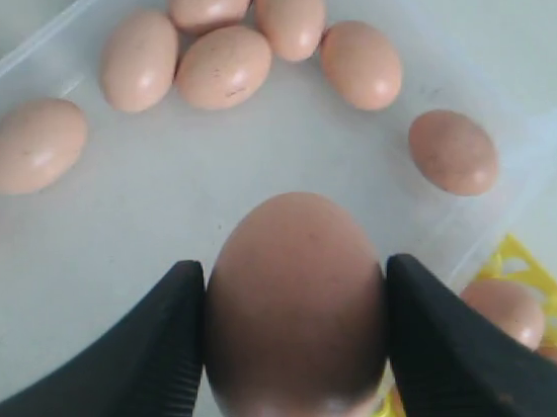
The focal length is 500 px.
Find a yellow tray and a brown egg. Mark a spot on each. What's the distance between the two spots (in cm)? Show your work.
Yellow tray: pixel (509, 262), depth ≈ 28.7 cm
Brown egg: pixel (360, 59), depth ≈ 28.5 cm
Difference in the image plane ≈ 14.4 cm
Depth difference = 28.7 - 28.5 = 0.2 cm
Distance = √(difference in the image plane² + depth difference²) = √(14.4² + 0.2²) = 14.4 cm
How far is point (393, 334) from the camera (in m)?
0.11
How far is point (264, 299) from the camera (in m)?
0.10
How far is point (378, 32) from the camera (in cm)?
29.5
